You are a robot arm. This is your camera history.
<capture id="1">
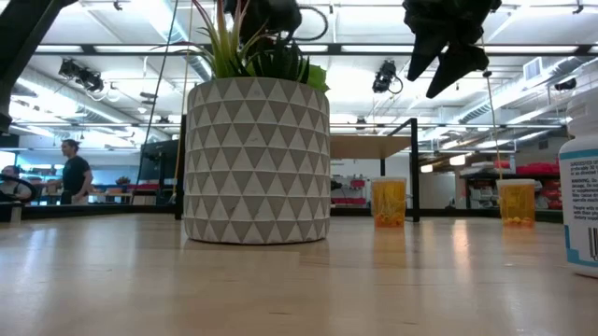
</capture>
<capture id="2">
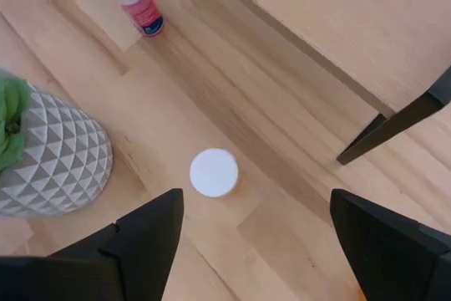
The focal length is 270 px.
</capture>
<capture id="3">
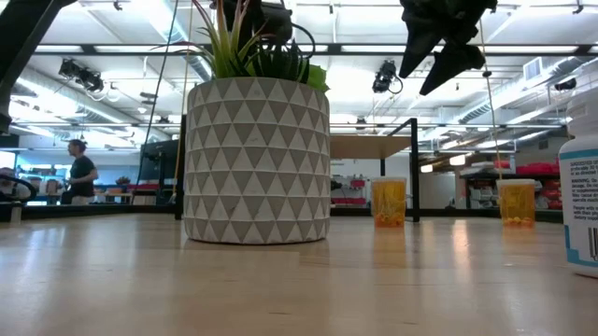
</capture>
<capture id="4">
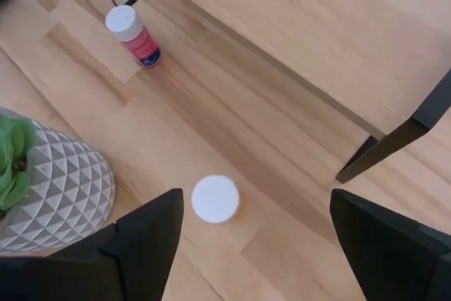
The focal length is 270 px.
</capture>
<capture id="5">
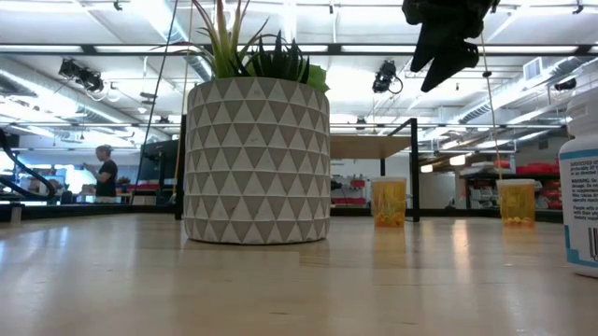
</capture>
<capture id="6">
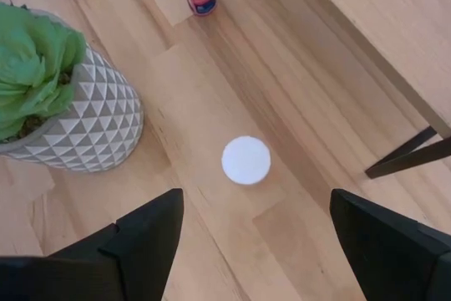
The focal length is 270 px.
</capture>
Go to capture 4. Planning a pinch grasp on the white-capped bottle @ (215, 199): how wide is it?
A grasp on the white-capped bottle @ (215, 199) requires a jaw opening of about 46 mm.

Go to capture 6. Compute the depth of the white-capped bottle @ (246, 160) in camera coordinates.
The white-capped bottle @ (246, 160) appears at a camera distance of 248 mm.

